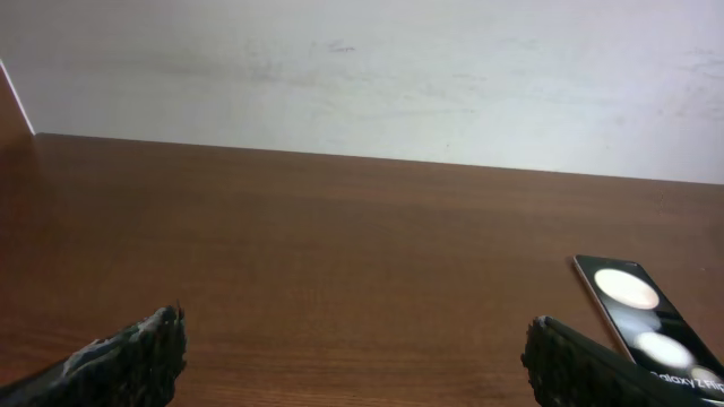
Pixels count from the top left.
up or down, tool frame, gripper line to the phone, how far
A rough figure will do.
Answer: 7 inches down
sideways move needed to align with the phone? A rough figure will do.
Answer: 10 inches right
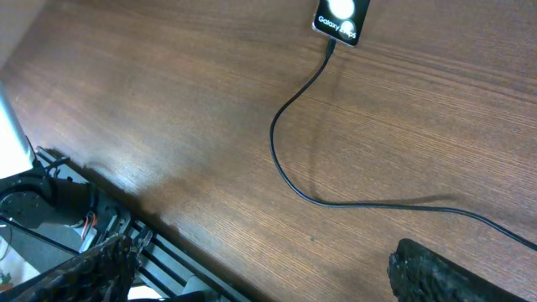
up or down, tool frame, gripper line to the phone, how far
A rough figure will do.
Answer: 3 inches up
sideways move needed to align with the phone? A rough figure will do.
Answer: 4 inches right
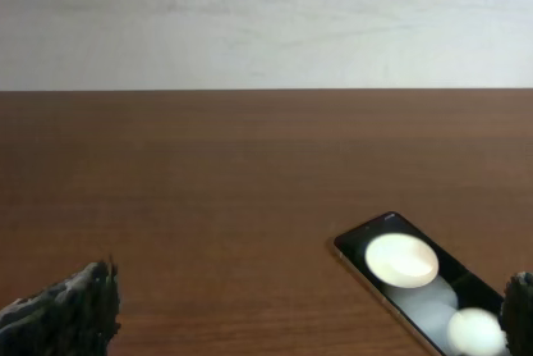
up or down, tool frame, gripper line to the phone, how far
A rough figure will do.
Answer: 6 inches down
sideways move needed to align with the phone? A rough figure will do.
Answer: 3 inches right
